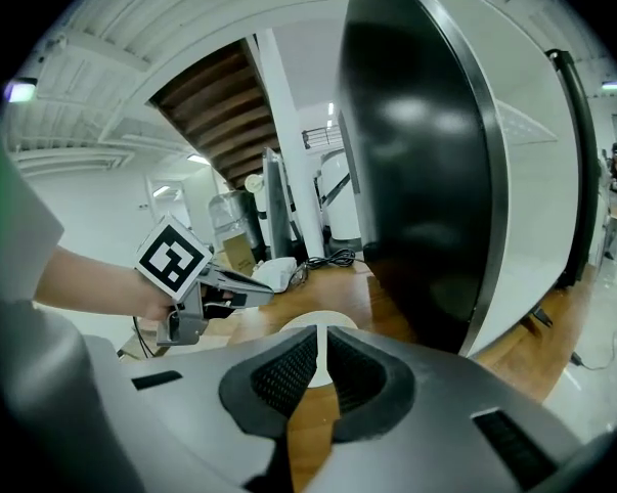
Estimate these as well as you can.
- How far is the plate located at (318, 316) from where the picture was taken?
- 30.8 cm.
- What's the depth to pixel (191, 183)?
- The camera is 394.7 cm from pixel (191, 183).
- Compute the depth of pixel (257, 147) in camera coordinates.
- Maybe 292.1 cm.
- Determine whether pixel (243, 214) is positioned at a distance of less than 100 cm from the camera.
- Nope.
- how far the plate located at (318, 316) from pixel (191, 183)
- I get 551.2 cm.
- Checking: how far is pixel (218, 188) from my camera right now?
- Around 403.7 cm.
